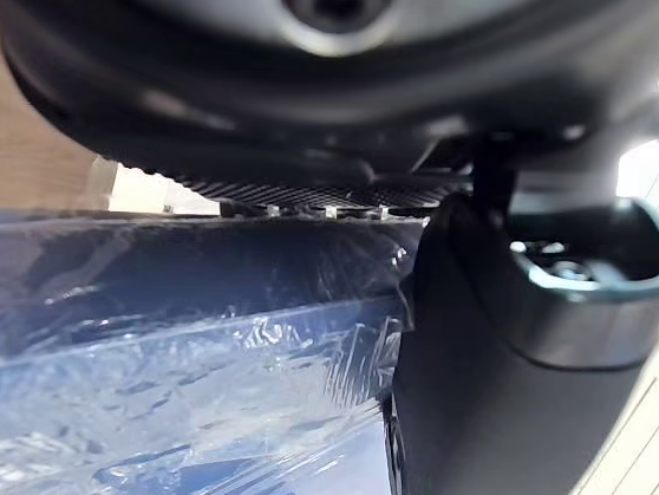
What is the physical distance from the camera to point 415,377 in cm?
7.3

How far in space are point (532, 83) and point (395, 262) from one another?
44 mm

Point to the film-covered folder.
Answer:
[118, 392]

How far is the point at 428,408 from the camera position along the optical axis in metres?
0.071

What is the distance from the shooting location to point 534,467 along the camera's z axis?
6.3 cm

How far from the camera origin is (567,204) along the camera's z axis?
0.053 metres

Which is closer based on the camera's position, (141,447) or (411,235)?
(141,447)

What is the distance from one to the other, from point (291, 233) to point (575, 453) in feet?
0.226

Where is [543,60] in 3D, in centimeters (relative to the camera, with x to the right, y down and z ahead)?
(2.3, -2.0, 3.9)

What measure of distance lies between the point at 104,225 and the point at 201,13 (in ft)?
0.139

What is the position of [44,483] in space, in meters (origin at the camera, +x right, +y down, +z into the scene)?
(-0.046, 0.038, 0.053)

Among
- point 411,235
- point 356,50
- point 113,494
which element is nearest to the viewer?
point 356,50

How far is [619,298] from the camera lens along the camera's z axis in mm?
46

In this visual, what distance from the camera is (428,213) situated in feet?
0.276

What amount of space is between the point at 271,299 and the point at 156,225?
0.026 meters

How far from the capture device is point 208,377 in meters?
0.059

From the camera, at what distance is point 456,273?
60 mm

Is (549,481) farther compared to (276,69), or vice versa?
(549,481)
